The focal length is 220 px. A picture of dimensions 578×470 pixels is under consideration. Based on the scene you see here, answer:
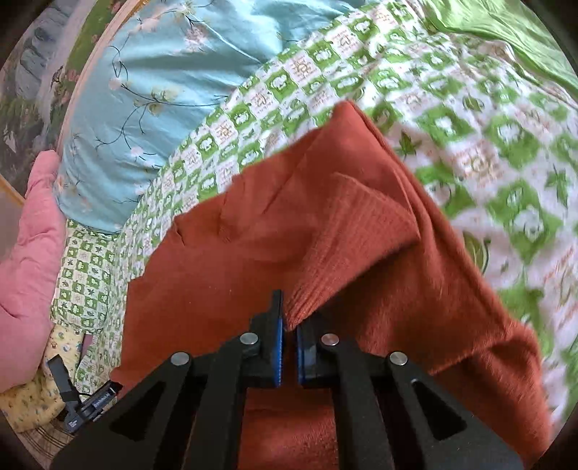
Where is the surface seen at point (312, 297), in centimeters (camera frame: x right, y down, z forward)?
(1.3, 2.9, 10.6)

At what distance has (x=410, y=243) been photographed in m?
0.101

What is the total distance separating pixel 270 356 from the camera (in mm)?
74

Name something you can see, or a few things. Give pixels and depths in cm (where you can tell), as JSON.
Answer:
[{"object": "sweater sleeve", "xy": [347, 253], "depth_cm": 11.0}, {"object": "light blue floral pillow", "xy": [159, 82], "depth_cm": 28.4}, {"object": "bright green cloth", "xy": [505, 32]}, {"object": "pink cushion", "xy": [25, 253]}]

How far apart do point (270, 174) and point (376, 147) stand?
123 mm

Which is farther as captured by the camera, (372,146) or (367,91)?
(367,91)

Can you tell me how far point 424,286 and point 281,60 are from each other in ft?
1.152

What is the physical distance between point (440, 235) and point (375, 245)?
3.7cm

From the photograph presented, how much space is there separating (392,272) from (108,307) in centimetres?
77.8

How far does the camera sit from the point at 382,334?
0.313 feet

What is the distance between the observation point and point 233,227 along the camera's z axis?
0.763 feet

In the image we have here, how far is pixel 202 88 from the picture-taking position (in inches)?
12.45

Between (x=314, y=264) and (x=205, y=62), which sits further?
(x=205, y=62)

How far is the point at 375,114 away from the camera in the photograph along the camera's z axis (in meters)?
0.172

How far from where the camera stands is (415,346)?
0.285 feet

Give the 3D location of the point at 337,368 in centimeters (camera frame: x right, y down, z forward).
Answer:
(1.8, 4.5, 6.7)

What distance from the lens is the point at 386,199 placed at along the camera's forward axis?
0.112 m

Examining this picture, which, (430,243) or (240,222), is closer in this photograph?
(430,243)
